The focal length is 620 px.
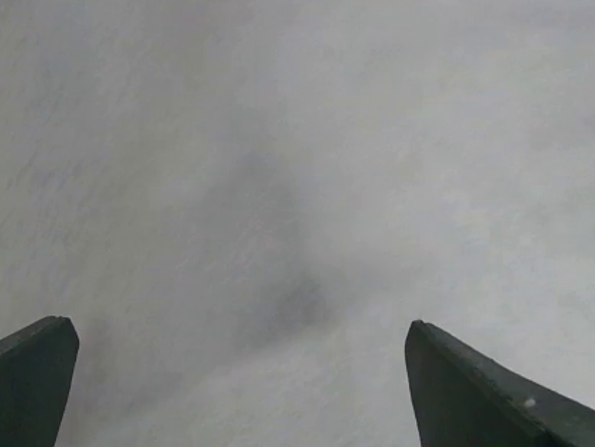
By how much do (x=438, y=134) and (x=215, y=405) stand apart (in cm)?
12.8

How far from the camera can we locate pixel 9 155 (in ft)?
0.563

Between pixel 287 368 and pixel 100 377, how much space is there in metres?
0.060

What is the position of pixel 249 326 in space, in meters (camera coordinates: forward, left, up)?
(0.198, 0.015, -0.033)

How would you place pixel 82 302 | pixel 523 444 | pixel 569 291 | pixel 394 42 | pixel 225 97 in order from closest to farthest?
pixel 523 444 → pixel 82 302 → pixel 225 97 → pixel 394 42 → pixel 569 291

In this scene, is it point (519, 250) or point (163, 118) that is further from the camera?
point (519, 250)

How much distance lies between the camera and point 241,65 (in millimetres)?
205

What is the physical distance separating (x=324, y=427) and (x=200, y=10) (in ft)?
0.466

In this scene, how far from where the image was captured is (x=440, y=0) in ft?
0.799

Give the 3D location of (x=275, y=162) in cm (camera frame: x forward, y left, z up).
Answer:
(20.7, 0.7, 2.0)

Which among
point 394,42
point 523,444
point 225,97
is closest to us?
point 523,444

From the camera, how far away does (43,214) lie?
174 millimetres

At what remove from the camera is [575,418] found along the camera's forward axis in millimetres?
89

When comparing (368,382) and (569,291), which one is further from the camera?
(569,291)

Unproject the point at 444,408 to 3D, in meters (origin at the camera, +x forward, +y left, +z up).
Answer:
(0.119, -0.028, -0.036)

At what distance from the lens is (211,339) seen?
19.2 centimetres

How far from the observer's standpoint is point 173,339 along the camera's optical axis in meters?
0.187

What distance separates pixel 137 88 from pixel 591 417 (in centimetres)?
15.1

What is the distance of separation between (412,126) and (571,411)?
0.154 metres

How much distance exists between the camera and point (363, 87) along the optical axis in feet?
0.738

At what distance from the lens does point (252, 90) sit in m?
0.206

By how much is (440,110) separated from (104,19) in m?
0.124
